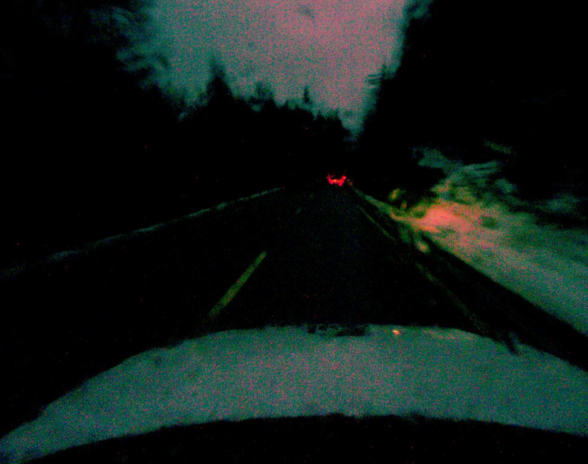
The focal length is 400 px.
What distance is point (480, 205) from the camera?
455 inches

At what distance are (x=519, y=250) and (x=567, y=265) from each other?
139 centimetres

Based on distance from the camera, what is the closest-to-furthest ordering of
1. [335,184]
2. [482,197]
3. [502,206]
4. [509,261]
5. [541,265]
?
1. [541,265]
2. [509,261]
3. [502,206]
4. [482,197]
5. [335,184]

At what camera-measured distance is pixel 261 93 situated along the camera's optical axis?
2369 inches

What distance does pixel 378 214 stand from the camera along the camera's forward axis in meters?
16.4

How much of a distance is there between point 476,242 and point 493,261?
175 cm

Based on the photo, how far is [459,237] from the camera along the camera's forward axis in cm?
864

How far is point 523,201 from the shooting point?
9668mm

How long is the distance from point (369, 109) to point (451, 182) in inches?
1728

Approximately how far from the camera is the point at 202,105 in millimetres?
47804

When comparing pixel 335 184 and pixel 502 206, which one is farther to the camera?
pixel 335 184

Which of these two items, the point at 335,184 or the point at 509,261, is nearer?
the point at 509,261

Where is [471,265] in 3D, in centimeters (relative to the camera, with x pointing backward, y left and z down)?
(-631, -285, 53)

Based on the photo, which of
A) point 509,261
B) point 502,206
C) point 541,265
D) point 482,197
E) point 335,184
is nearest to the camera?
point 541,265

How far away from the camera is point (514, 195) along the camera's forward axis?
1020 centimetres

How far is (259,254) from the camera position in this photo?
8.17m

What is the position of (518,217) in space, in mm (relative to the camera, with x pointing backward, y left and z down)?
(-8903, -5241, -316)

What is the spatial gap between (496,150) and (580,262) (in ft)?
37.6

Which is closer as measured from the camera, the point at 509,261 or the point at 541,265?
the point at 541,265

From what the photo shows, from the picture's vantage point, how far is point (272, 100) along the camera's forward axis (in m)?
59.5

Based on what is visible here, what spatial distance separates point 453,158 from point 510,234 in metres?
12.8

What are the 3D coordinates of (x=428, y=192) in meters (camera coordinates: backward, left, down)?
(-13.42, -4.69, -1.34)

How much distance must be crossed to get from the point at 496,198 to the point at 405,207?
11.9 ft
